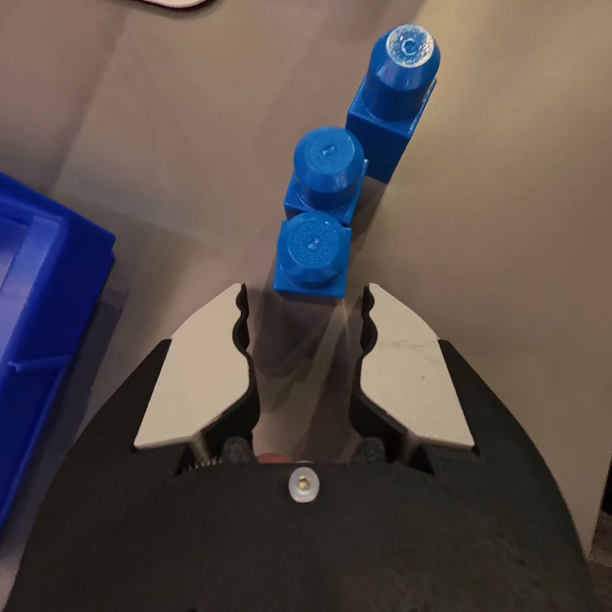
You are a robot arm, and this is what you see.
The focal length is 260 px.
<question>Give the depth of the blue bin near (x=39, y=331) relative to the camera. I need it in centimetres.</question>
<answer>10.7cm</answer>
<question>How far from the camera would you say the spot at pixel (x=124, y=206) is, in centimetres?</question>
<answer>15.5cm</answer>
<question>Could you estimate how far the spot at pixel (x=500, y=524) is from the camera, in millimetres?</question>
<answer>47mm</answer>
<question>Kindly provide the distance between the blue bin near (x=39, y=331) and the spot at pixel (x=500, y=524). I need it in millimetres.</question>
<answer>161mm</answer>
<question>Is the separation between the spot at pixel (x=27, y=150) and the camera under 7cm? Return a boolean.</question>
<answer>false</answer>
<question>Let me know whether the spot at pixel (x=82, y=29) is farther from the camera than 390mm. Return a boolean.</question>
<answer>false</answer>
